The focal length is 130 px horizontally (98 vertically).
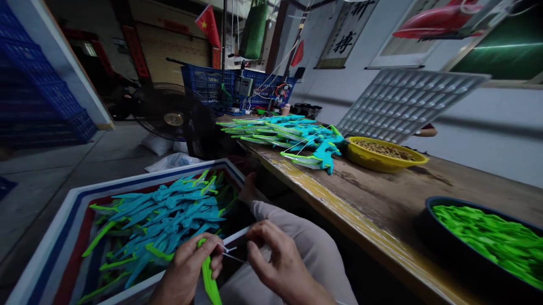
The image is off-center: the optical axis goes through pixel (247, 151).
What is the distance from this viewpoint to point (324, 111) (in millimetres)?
2549

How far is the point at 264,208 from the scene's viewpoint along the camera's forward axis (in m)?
0.530

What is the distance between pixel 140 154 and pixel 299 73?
335.9 centimetres

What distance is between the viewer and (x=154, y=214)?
75.5 cm

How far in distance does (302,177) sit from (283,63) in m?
1.755

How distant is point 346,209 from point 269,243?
1.108ft

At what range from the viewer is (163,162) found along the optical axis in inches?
55.65

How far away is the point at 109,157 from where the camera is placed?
155.7cm

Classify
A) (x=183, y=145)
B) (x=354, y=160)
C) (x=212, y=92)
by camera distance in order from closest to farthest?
(x=354, y=160) < (x=212, y=92) < (x=183, y=145)

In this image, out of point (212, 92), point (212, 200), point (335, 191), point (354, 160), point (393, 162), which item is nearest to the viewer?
point (335, 191)

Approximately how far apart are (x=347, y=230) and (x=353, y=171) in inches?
15.38

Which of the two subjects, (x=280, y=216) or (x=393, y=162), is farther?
(x=393, y=162)

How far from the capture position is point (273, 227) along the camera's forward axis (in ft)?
0.798

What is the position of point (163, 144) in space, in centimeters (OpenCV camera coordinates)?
(-100.5, -11.7, 158.1)

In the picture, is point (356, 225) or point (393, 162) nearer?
point (356, 225)

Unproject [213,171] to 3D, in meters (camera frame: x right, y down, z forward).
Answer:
(-0.263, 0.202, 1.037)

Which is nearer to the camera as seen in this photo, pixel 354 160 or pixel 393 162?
pixel 393 162

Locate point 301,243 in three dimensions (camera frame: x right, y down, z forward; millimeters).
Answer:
(138, 308, 333)

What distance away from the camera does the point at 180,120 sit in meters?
0.835

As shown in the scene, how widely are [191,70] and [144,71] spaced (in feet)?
14.663

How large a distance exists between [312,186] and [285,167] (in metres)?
0.144

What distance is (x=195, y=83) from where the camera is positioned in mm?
1243

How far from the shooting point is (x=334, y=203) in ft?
1.395
